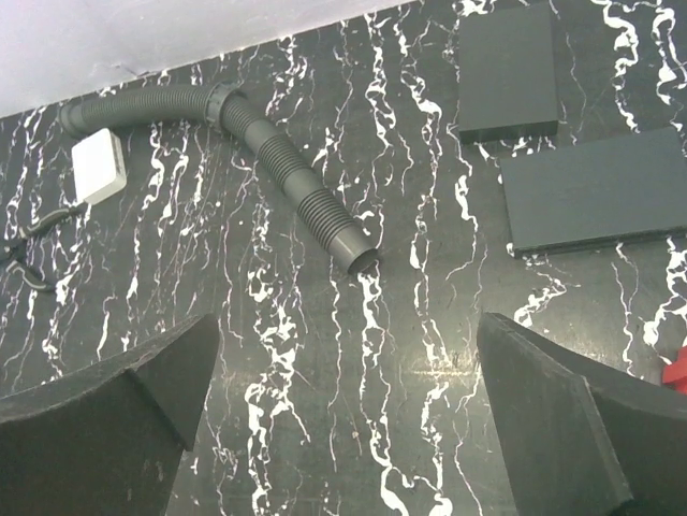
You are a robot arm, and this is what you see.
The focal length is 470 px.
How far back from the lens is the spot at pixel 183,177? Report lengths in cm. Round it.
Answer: Its depth is about 64cm.
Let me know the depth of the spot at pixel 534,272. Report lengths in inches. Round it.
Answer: It's roughly 18in from the lens.
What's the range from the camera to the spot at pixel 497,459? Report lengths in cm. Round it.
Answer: Roughly 40cm from the viewpoint.
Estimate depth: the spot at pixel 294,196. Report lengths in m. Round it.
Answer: Close to 0.52m.
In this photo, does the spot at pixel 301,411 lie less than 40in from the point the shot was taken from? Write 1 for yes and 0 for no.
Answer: 1
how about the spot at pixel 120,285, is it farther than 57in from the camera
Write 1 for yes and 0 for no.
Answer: 0
